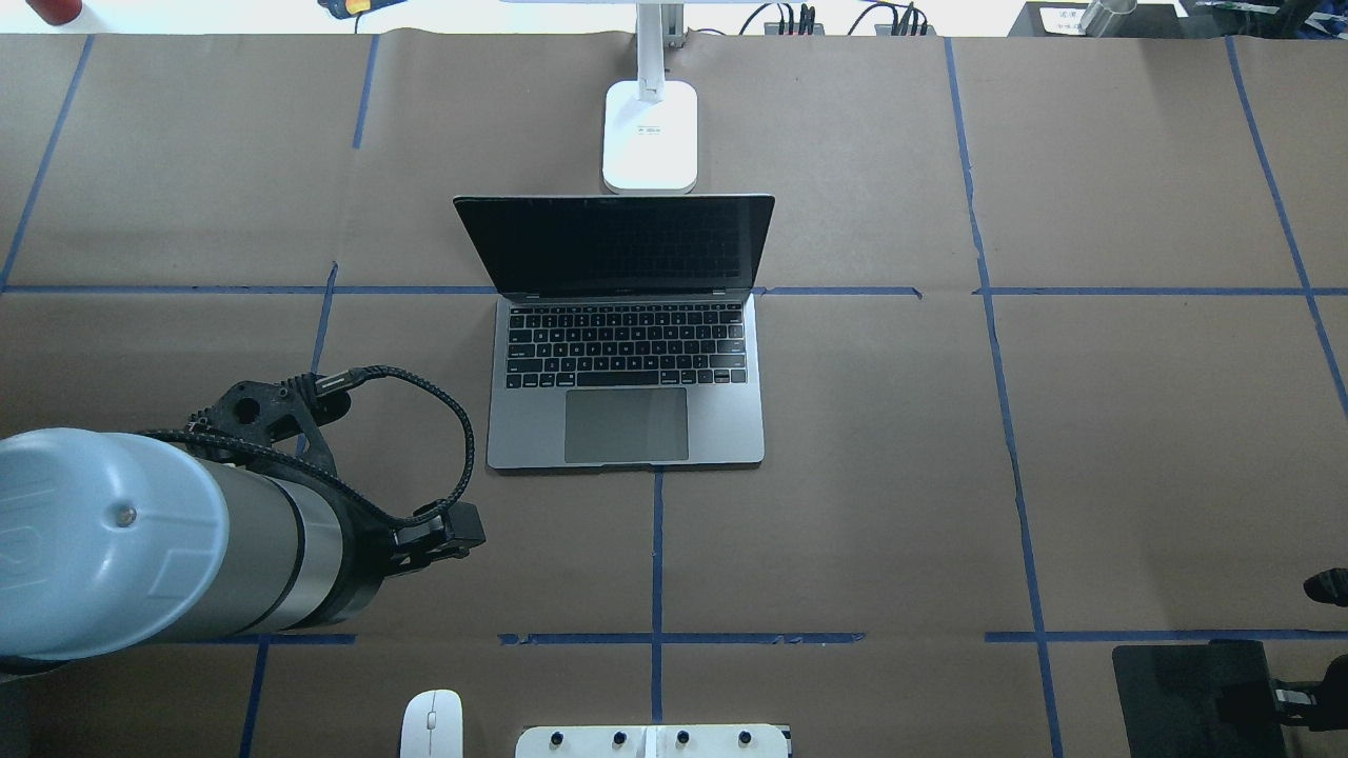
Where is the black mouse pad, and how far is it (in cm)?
(1218, 698), 73.7 cm
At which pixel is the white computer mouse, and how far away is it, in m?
(433, 719), 0.707 m
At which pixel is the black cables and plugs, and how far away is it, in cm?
(907, 21), 113.3 cm
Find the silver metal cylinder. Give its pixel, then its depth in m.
(1098, 15), 1.077 m
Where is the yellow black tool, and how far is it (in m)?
(343, 10), 1.191 m
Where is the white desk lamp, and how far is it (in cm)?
(650, 122), 96.1 cm
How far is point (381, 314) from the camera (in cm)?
88.6
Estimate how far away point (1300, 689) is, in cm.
63.5
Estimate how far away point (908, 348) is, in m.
0.873
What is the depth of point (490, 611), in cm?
76.4
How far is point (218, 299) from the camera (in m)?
0.890
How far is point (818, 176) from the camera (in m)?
0.962
